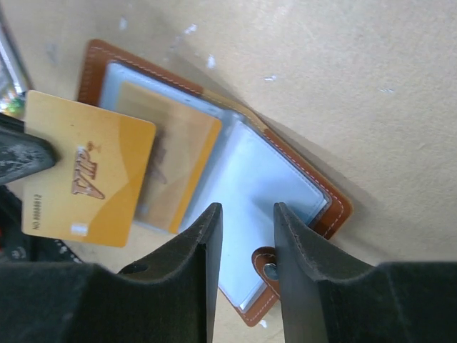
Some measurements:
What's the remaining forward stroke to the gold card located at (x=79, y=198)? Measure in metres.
0.009 metres
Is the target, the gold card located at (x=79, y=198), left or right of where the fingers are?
Left
